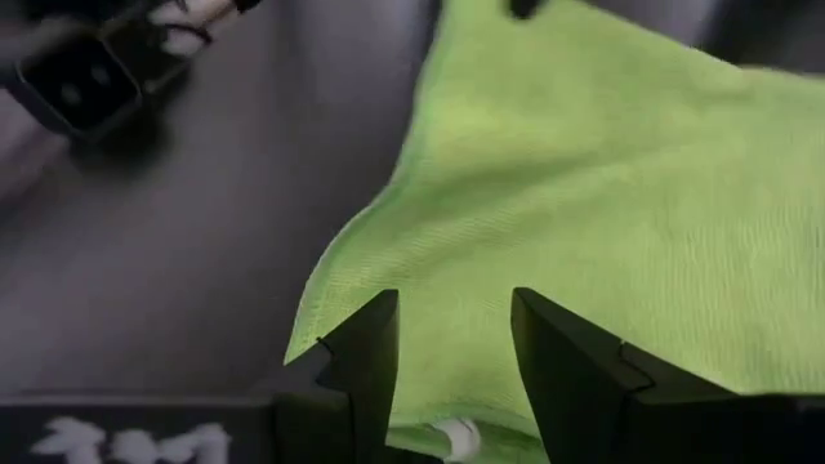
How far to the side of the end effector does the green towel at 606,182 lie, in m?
0.069 m to the right, approximately.
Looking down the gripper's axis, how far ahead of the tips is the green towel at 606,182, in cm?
It's 7.5 cm.
